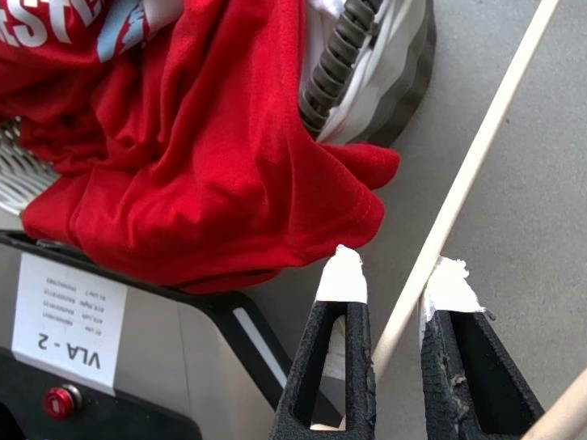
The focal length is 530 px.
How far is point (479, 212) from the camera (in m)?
0.573
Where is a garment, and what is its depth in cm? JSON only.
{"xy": [203, 199], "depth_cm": 27.1}
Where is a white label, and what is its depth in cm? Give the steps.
Position in the image: (70, 306)
Edge pixels: (61, 375), (74, 268)
Size in pixels = sqrt((74 - 61)**2 + (375 - 268)**2) = 108 px
Real size ~ 9.2 cm
Distance = focal length * real size / size in pixels = 530 * 9.2 / 108 = 45.1 cm
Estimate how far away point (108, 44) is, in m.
0.244
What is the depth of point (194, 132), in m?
0.266
